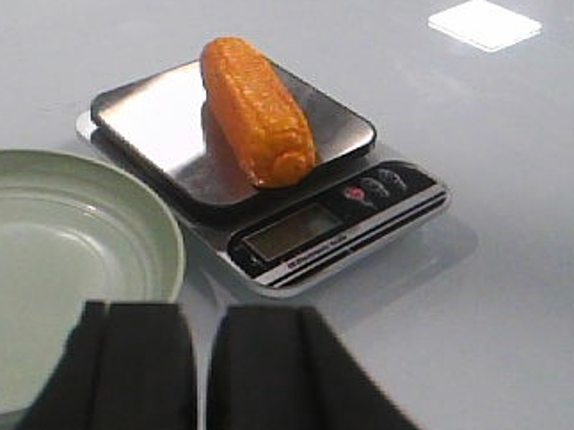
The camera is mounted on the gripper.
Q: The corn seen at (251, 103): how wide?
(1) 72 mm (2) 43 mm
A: 2
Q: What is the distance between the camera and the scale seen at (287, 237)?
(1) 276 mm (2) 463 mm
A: 2
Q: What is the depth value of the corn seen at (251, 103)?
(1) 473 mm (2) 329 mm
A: 1
